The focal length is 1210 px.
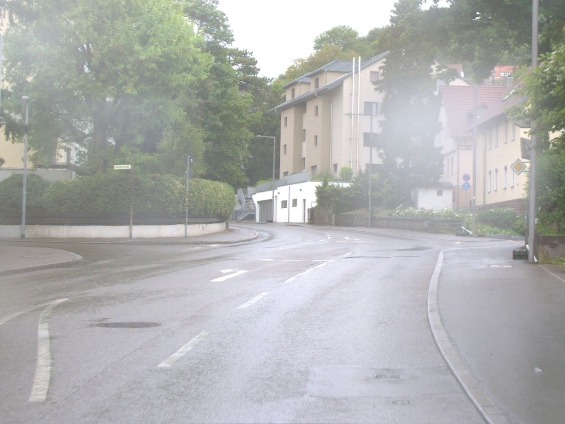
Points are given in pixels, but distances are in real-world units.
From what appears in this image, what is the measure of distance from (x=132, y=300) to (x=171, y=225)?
27.7 metres

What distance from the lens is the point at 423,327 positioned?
47.0 feet

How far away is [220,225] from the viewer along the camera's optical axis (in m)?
55.6

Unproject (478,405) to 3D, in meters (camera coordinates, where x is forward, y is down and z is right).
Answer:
(8.91, 1.41, 1.44)

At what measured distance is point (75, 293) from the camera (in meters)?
19.6

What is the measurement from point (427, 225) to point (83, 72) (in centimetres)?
3517

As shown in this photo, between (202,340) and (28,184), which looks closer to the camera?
(202,340)

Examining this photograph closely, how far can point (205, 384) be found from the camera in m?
9.90

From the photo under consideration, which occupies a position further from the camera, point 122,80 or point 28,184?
point 122,80

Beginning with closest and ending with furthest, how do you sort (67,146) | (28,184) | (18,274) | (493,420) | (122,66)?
1. (493,420)
2. (18,274)
3. (28,184)
4. (67,146)
5. (122,66)

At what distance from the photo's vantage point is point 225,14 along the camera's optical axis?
7504 cm

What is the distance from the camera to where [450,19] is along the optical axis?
36.7 metres

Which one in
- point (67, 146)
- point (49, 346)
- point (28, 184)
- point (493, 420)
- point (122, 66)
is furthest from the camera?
point (122, 66)

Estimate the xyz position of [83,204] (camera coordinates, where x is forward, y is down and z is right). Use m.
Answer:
(44.40, -0.27, -7.32)

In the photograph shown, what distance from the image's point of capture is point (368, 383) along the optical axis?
33.3ft

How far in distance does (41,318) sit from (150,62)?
3114 cm

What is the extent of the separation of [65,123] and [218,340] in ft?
118

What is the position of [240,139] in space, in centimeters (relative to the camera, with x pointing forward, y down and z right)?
(7264, -432, -254)

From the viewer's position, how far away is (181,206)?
4631 cm

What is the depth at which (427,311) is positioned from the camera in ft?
53.6

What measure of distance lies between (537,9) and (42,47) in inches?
748

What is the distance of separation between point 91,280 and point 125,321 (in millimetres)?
7735

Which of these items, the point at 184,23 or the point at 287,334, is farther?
the point at 184,23
